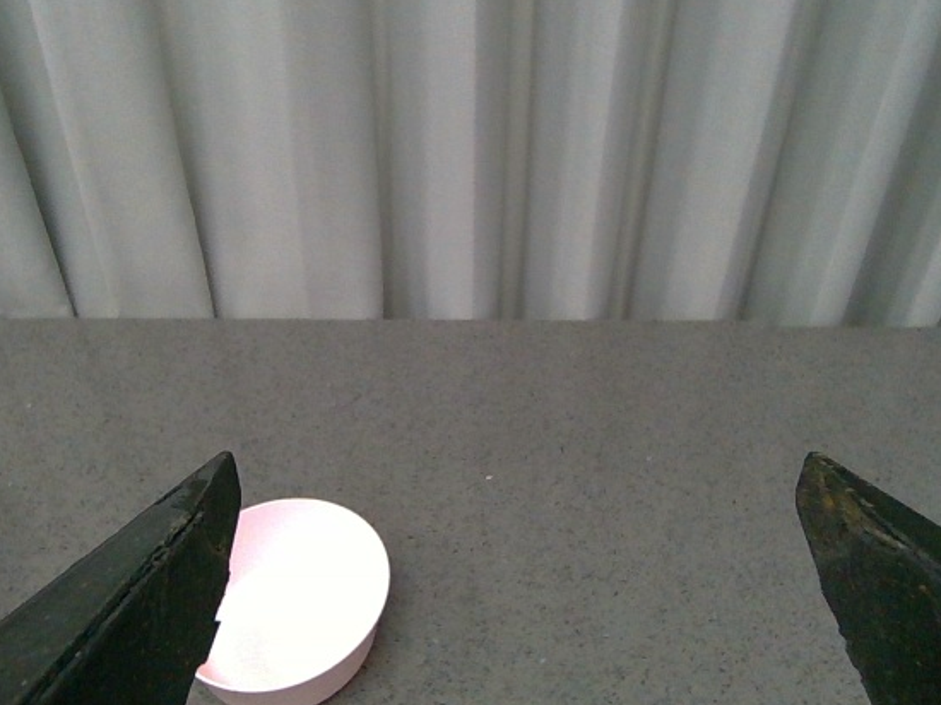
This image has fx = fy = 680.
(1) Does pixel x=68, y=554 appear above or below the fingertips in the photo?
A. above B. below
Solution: B
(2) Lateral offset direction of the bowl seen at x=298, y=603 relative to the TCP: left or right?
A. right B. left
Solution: B
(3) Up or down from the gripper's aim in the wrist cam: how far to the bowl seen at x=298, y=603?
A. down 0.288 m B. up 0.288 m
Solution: A
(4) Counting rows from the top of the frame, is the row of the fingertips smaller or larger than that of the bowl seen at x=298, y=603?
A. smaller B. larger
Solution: A
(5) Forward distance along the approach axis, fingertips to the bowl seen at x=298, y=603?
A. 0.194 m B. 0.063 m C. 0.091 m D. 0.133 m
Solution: A
